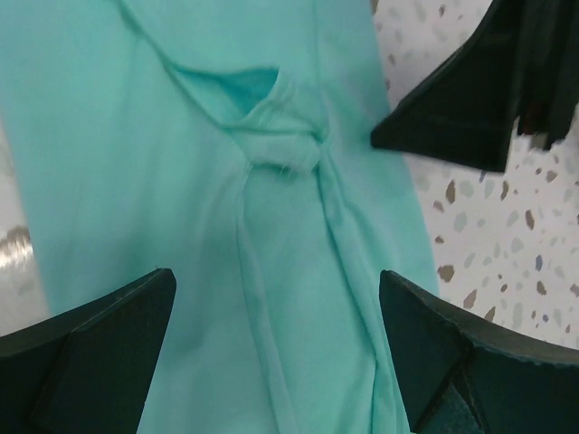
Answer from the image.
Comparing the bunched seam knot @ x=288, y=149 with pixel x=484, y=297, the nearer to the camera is the bunched seam knot @ x=288, y=149.
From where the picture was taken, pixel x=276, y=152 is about 23 cm away.
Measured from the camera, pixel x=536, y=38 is 15 cm away.
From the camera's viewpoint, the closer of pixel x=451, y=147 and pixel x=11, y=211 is pixel x=11, y=211.
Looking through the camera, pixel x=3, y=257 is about 17 cm away.
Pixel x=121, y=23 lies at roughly 19 cm from the camera.
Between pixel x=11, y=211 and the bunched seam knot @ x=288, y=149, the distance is 15 cm.
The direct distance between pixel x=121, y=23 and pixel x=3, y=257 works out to 14 cm.
